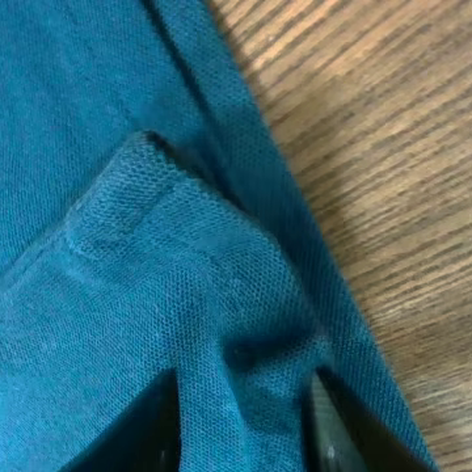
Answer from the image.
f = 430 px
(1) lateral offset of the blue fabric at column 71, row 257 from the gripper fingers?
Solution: Maybe 5.3cm left.
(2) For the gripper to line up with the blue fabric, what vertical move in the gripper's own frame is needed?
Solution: Shift 1.4cm up to line up.
